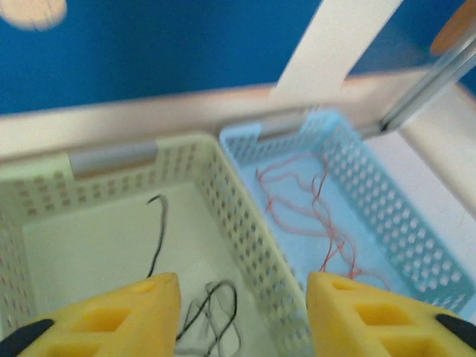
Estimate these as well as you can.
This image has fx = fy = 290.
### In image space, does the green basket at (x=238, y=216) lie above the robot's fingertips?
Yes.

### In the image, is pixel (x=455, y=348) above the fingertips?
No.

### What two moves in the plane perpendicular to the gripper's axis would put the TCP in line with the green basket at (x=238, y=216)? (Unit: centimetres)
0.3 centimetres left, 10.0 centimetres down.

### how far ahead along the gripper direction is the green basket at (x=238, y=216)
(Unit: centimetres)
19.5 centimetres.

